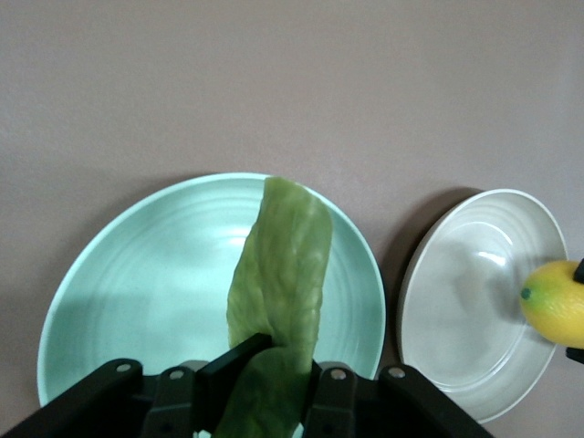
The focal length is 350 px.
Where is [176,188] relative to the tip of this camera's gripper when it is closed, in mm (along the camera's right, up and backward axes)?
(-50, 80, -17)

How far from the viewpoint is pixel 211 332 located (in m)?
0.22

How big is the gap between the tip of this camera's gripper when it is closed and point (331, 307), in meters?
0.10

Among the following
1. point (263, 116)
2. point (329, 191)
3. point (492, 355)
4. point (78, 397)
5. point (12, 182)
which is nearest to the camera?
point (78, 397)

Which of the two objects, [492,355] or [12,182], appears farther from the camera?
[492,355]

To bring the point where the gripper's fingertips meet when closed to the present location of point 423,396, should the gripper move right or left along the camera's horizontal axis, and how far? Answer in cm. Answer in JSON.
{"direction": "right", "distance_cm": 4.5}

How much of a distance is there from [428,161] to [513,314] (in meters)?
0.18

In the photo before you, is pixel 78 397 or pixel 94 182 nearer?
pixel 78 397

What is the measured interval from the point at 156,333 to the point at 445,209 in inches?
9.49

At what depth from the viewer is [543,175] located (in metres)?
0.35

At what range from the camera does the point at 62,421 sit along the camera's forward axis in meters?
0.08

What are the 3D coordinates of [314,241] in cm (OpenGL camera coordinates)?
(0.7, -0.6, -12.3)

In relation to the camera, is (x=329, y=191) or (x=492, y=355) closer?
(x=329, y=191)

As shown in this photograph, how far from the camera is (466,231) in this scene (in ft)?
0.99

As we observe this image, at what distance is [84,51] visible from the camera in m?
0.18

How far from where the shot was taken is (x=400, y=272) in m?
0.29

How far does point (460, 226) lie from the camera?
297 millimetres

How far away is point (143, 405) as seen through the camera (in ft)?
0.33

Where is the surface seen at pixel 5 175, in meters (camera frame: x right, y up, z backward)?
(-0.146, 0.024, -0.177)

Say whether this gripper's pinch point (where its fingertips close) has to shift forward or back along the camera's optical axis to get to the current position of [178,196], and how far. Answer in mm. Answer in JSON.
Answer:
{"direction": "forward", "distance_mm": 23}

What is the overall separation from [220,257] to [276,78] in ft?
0.39

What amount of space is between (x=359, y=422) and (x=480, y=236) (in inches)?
10.20

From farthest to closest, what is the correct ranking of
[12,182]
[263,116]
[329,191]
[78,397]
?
[329,191]
[263,116]
[12,182]
[78,397]

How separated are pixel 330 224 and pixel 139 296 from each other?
0.13 metres

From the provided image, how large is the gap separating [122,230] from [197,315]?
0.231 feet

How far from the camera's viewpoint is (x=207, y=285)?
217 mm

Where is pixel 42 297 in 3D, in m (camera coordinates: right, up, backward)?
(-0.136, -0.040, -0.188)
